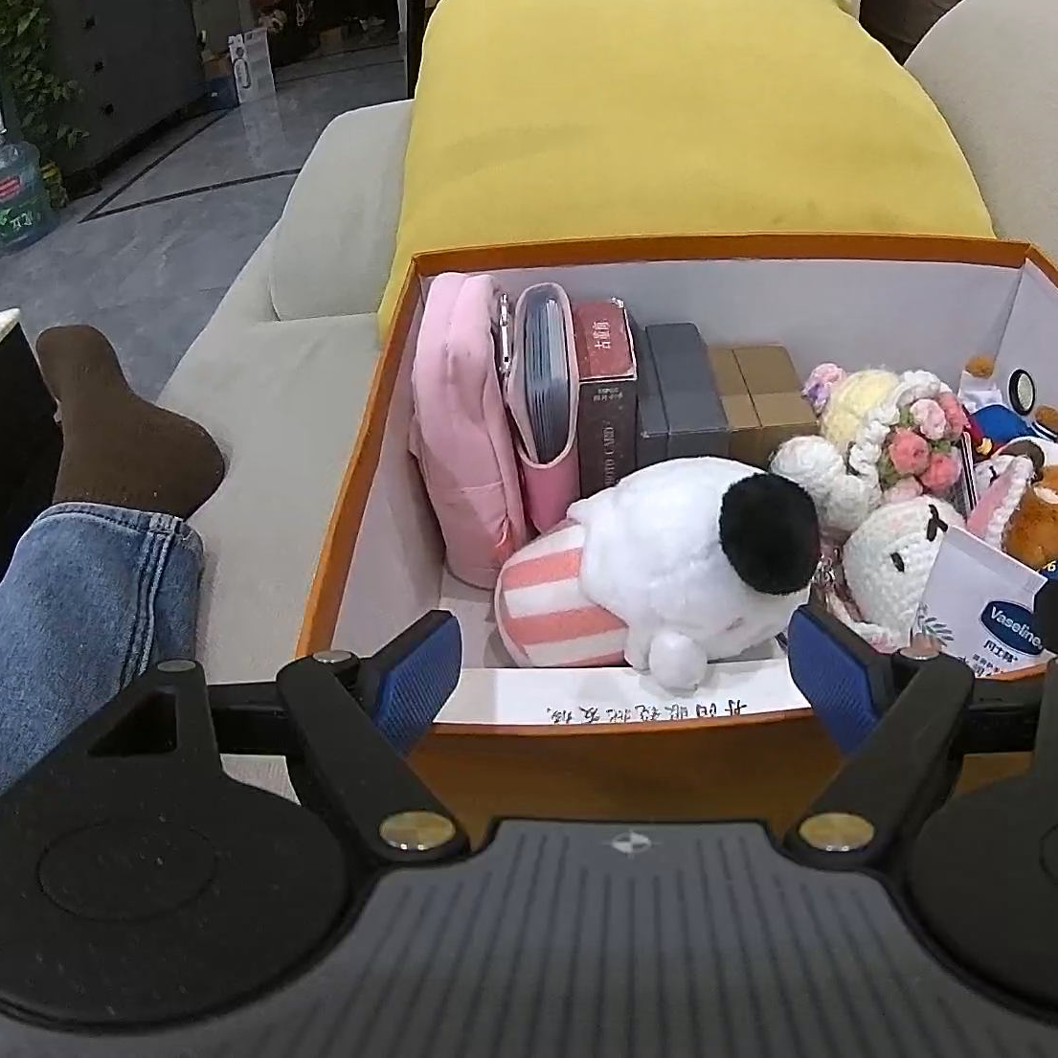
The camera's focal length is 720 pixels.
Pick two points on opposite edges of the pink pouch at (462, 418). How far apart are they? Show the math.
True size ~ 11.0 cm
Edge pixels: (444, 275), (484, 589)
Size in the image = sqrt((484 - 444)**2 + (589 - 275)**2) = 317 px
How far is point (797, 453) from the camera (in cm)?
26.0
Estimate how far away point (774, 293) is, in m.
0.28
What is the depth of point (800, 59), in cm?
43.8
